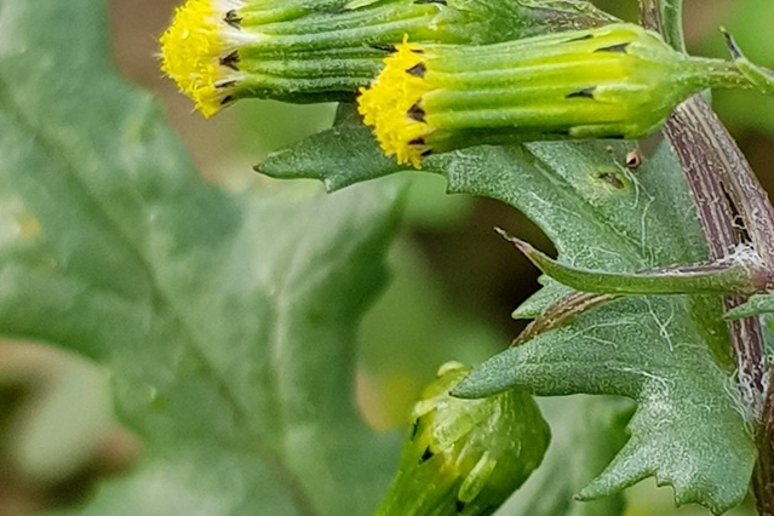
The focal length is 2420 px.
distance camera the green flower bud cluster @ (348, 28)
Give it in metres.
0.071 m
